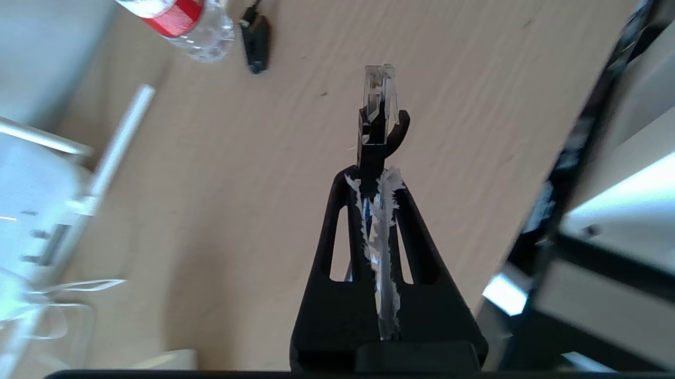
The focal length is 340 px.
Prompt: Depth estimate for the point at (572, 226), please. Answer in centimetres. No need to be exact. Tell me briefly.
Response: The distance from the camera to the point at (572, 226) is 32cm.

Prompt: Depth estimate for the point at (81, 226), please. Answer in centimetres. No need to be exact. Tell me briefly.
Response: The distance from the camera to the point at (81, 226) is 42cm.

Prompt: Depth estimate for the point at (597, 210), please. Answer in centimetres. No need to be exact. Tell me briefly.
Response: The distance from the camera to the point at (597, 210) is 29cm.

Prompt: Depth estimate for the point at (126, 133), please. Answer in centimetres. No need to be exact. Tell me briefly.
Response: The distance from the camera to the point at (126, 133) is 40cm.

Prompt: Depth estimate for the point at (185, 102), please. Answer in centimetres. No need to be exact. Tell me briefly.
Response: The distance from the camera to the point at (185, 102) is 40cm.

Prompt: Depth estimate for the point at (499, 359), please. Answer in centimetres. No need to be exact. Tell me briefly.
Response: The distance from the camera to the point at (499, 359) is 33cm.

